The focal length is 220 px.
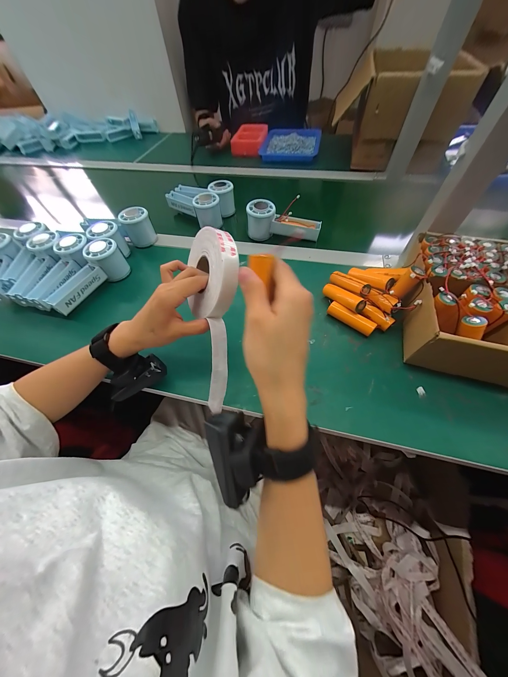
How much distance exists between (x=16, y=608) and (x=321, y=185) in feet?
2.751

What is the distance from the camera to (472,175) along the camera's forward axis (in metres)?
0.275

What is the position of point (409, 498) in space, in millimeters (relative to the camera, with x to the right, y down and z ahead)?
(443, 456, 624)

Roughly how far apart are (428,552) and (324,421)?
24.07 inches

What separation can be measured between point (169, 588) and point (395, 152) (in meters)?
0.839

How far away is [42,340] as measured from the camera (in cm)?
41.1

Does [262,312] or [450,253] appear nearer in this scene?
[262,312]

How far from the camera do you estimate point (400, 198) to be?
2.000 ft

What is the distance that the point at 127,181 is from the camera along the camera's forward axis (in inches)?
28.39

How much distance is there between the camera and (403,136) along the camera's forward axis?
1.680 feet

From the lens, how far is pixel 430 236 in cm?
32.5

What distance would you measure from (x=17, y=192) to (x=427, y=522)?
230.8cm

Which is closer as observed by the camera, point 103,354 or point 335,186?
point 103,354

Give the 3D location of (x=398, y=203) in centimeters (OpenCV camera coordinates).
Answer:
(40.9, -38.1, 62.1)

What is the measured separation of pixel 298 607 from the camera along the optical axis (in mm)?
163

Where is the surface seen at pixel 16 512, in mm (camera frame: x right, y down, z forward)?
(-174, 128, 161)

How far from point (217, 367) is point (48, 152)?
1.168 m

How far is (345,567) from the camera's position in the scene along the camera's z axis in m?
0.537

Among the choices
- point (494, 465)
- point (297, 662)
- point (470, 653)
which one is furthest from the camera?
point (470, 653)

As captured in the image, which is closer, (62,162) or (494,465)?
(494,465)

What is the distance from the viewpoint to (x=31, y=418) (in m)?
0.267

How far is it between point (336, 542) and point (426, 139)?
98.3cm

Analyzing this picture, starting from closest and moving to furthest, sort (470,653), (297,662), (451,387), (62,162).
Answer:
(297,662)
(451,387)
(470,653)
(62,162)
